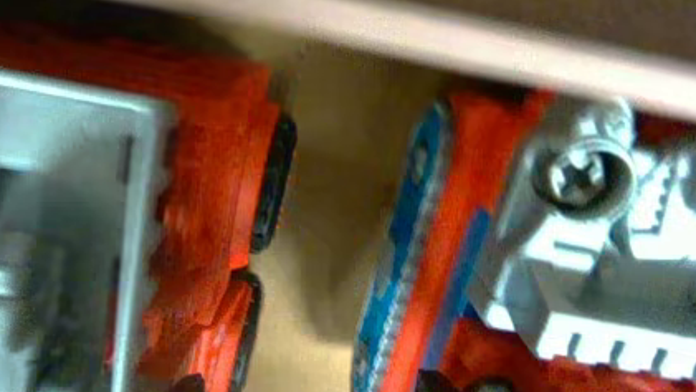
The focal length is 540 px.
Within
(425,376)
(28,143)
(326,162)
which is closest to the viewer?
(28,143)

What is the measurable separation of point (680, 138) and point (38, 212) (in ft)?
0.294

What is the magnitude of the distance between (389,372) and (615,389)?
4.0 centimetres

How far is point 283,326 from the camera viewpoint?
15.7 centimetres

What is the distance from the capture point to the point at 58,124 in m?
0.065

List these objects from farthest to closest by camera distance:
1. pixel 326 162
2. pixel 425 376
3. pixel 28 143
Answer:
pixel 326 162
pixel 425 376
pixel 28 143

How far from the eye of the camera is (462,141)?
0.322 feet

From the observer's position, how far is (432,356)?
0.098m

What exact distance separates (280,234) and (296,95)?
0.126 ft

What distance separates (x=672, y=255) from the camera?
0.273 feet

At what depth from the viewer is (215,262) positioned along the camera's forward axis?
0.092 meters

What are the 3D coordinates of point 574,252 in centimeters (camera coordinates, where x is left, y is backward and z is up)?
(-3.3, -8.2, -0.8)

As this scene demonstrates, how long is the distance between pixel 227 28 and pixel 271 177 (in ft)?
0.154

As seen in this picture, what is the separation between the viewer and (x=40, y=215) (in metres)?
0.066

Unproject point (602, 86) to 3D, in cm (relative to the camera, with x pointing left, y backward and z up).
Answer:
(-2.9, -6.6, 1.3)

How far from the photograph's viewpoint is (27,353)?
0.061 m

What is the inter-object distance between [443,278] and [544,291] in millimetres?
23

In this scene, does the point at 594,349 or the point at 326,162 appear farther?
the point at 326,162

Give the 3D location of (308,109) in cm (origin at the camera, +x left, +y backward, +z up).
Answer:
(1.0, -13.7, 2.2)

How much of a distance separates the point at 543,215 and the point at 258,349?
0.105 metres

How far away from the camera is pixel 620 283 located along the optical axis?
0.084 meters

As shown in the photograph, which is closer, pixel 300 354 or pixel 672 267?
pixel 672 267
